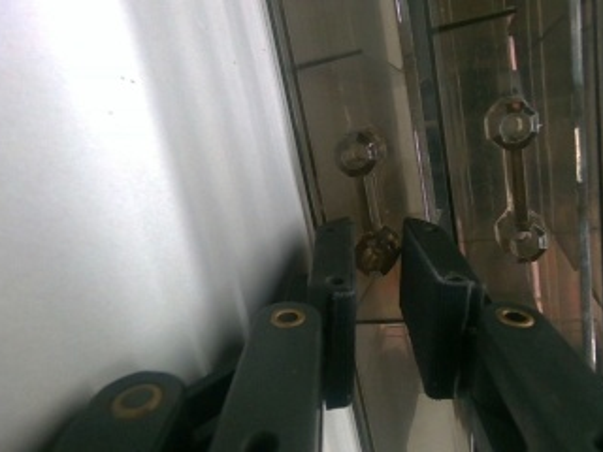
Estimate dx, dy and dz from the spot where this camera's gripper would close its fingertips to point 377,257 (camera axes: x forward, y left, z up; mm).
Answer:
(-20, 0, -1)

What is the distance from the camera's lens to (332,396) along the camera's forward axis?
6.7cm

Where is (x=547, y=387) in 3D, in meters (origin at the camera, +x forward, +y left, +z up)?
(0.046, -0.029, -0.019)

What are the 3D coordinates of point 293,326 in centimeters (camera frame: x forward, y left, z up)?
(5.8, 0.1, -1.4)

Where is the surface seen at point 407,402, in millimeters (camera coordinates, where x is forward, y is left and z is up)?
(107, -28, -47)

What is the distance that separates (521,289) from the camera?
0.09 metres

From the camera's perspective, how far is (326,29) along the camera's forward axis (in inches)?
3.81

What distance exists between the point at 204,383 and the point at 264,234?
0.136 ft

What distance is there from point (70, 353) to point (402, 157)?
0.07 meters

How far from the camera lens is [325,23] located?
97mm

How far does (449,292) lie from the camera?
66 millimetres

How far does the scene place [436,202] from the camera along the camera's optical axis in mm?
90

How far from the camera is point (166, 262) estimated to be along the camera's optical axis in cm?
6.4

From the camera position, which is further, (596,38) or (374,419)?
(374,419)

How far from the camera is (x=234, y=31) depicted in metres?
0.09

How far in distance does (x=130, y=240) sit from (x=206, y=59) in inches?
1.55

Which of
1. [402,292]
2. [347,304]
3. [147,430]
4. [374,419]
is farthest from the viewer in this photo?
[374,419]

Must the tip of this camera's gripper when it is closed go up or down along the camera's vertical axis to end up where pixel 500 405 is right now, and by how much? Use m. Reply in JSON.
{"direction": "down", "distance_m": 0.019}

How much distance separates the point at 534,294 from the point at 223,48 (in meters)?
0.08

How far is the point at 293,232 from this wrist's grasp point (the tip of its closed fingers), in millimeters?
23

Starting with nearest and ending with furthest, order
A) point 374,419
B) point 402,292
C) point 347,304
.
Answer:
point 347,304, point 402,292, point 374,419

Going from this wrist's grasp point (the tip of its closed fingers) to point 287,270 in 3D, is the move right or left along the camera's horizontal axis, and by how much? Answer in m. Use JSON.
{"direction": "left", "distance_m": 0.021}

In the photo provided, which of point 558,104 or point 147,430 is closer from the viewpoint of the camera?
point 147,430

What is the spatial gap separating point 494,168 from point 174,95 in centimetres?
6.7

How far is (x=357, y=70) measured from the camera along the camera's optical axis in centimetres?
9.7

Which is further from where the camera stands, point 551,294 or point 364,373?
point 364,373

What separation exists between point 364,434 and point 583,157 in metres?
0.09
